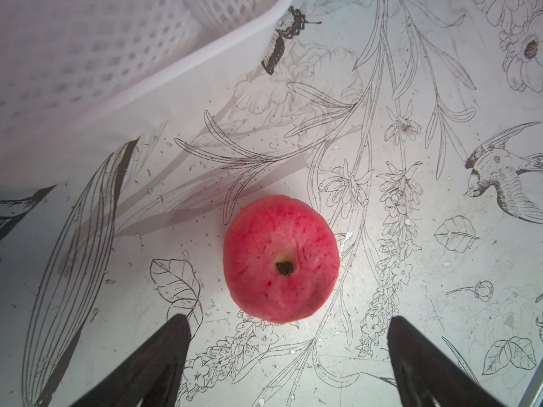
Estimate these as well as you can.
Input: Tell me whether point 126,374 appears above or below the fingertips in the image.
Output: Below.
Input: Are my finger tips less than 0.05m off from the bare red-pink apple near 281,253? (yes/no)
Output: Yes.
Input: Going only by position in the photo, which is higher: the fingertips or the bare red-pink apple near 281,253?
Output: The bare red-pink apple near 281,253.
